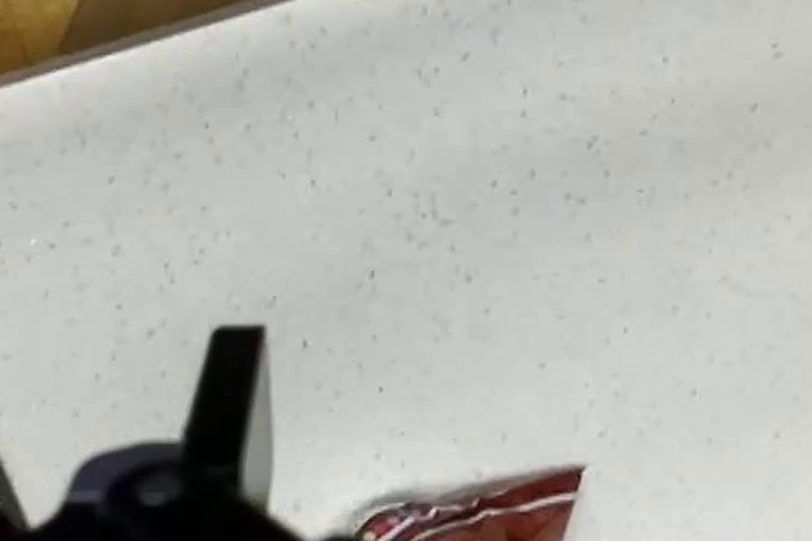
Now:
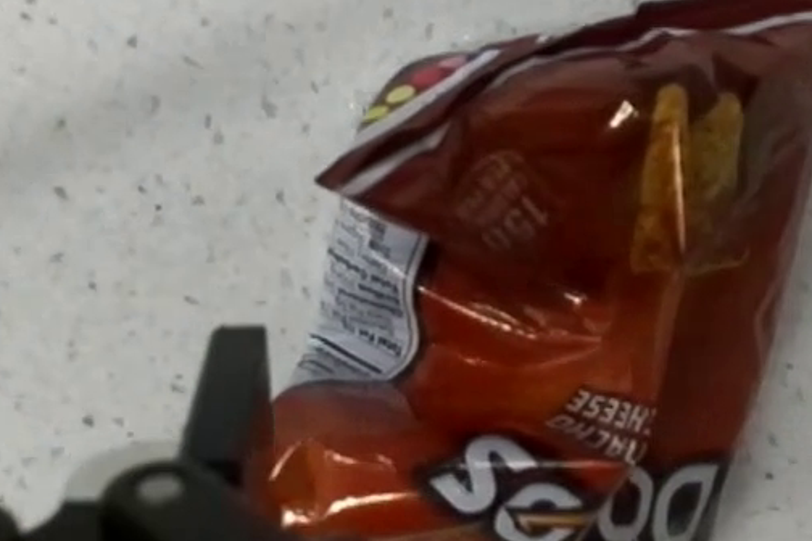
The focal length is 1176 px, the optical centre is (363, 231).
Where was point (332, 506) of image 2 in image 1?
out of view
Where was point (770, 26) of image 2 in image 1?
[537, 507]
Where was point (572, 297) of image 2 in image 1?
out of view
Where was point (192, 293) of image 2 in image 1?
out of view
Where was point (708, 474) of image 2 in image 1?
out of view
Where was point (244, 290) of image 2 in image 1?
out of view
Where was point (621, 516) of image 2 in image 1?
out of view
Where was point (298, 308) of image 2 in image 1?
out of view
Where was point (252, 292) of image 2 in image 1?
out of view
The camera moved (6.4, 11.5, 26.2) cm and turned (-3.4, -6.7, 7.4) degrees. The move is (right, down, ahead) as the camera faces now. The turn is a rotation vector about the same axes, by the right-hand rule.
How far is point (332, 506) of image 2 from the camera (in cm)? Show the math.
Same point in image 1: out of view, so can't triangulate
Estimated depth ~ 20.8 cm
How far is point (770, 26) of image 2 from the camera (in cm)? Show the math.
Same point in image 1: (537, 507)
Lens distortion: small
With the camera's turn undone = (537, 507) rotated by (3.4, 6.7, -7.4) degrees = (708, 407)
Shift in y = 407 - 26 = 381 px
Pixels from centre = 407 - 231 = 176 px
Depth = (focal length * move down - pixels from centre * move ahead) / shift = (1176 * 11.5 - 176 * 26.2) / 381 = (13524 - 4611.2) / 381 = 8912.8 / 381 = 23.4 cm
